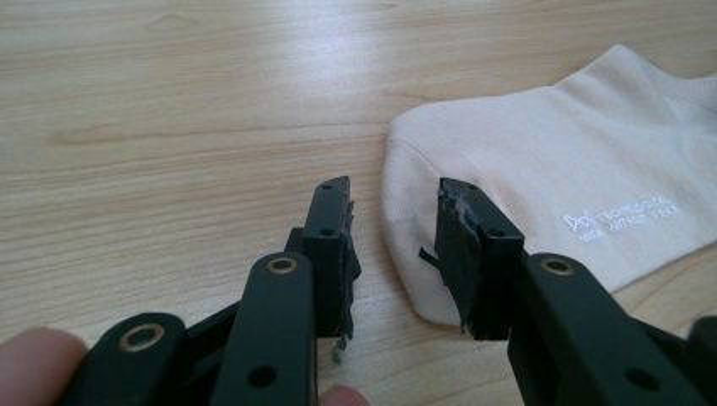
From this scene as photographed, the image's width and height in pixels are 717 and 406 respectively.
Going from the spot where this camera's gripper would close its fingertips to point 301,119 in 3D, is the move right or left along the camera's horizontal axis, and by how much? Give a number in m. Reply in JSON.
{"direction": "left", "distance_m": 0.030}

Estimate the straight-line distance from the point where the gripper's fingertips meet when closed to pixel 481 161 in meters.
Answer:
0.036

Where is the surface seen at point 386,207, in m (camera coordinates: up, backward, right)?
(-0.001, -0.102, 0.008)

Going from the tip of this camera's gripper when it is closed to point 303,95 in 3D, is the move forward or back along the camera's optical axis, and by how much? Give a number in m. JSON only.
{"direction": "forward", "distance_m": 0.028}

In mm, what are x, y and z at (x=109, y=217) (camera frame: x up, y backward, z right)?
(-4, -107, -74)

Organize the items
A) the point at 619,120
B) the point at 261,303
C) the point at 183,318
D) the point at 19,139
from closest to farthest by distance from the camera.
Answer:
the point at 261,303 → the point at 183,318 → the point at 19,139 → the point at 619,120

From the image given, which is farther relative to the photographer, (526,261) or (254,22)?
(254,22)

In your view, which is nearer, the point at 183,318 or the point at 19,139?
the point at 183,318

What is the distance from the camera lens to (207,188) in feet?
0.381

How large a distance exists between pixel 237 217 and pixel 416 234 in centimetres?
5.5

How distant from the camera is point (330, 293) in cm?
7.4

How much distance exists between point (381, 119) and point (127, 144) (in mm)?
88

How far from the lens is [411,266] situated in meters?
0.096

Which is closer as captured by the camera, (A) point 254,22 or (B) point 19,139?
(B) point 19,139

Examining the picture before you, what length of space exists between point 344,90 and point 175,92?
63mm

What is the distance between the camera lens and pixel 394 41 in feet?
0.540

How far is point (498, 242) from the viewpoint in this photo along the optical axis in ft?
0.230

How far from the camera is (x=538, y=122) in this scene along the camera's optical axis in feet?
0.483

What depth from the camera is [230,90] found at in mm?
138

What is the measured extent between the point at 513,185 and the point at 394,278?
0.055 m

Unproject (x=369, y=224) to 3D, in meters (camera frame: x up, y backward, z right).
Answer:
(-0.006, -0.107, 0.003)

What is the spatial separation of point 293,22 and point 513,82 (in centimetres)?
10.0

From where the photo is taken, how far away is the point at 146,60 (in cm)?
14.2

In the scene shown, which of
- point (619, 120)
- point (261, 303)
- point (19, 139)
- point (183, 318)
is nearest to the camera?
point (261, 303)

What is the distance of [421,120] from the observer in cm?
12.5

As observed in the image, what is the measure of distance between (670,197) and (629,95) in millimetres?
53

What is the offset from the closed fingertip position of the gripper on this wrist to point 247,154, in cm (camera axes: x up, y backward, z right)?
(2.4, -1.1, -4.7)
